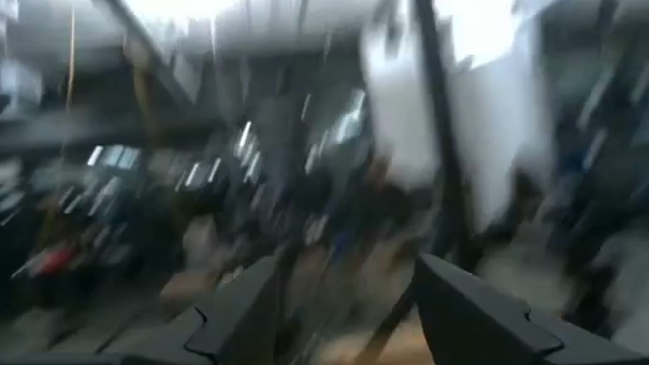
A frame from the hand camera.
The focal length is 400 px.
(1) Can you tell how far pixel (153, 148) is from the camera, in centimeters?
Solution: Approx. 407.8cm
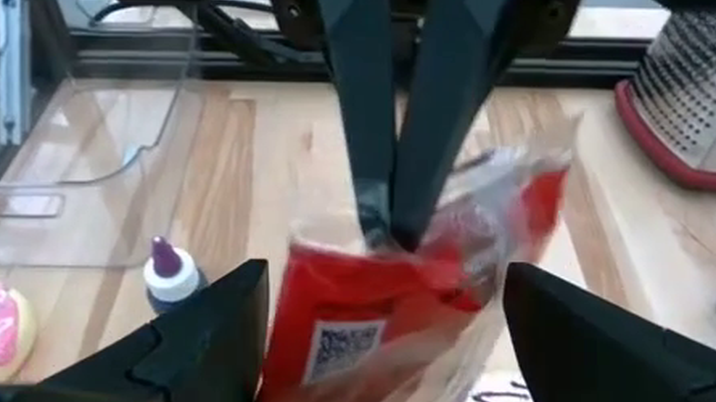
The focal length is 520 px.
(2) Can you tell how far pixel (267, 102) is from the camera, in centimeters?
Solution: Approx. 54.0cm
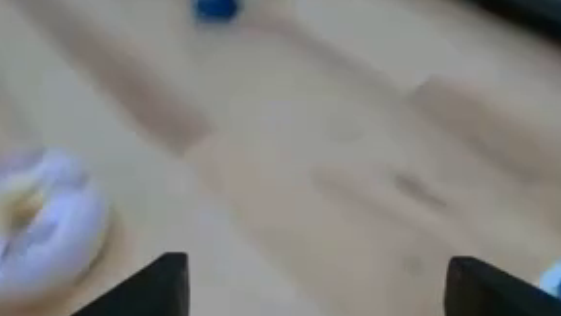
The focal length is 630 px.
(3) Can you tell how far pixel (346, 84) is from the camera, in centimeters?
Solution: Approx. 38.7cm
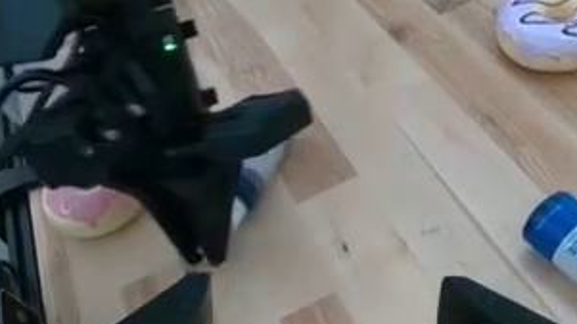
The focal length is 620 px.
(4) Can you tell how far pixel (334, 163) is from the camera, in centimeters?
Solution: Approx. 43.7cm
